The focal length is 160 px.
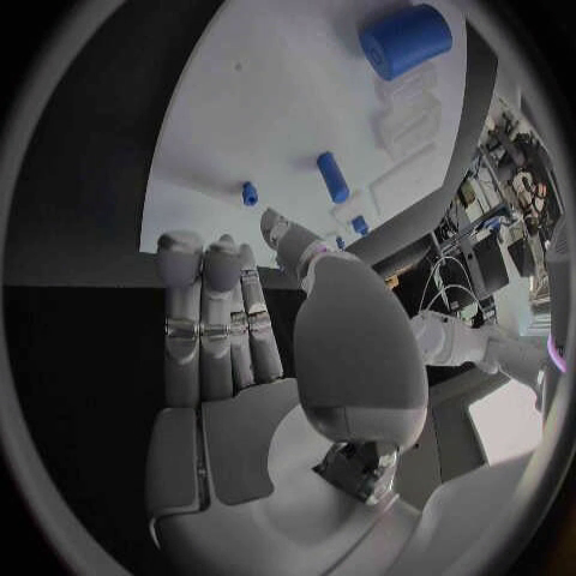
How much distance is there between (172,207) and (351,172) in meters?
0.20

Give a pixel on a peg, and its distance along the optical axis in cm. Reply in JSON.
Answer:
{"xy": [333, 177], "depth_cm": 11.9}

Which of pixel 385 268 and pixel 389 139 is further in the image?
pixel 385 268

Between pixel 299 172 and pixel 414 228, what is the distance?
1.617ft

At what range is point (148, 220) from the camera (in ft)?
0.40

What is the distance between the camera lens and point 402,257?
1099 millimetres

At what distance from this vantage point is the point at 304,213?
0.21 metres

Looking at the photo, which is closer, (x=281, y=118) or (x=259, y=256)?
(x=281, y=118)

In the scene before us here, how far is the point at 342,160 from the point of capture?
0.480ft

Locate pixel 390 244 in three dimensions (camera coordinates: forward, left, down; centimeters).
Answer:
(47.7, -37.1, -11.8)

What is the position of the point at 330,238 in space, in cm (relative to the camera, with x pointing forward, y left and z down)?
(30.3, -9.3, -7.7)

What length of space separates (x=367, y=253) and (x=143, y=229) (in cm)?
56.6

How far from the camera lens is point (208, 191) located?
0.13 meters

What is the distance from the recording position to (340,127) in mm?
112

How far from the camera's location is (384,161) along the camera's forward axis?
155 mm

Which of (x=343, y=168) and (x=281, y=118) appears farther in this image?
(x=343, y=168)

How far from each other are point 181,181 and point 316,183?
13.8cm

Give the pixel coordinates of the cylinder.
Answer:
[406, 40]

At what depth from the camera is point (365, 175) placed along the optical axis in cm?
17.4
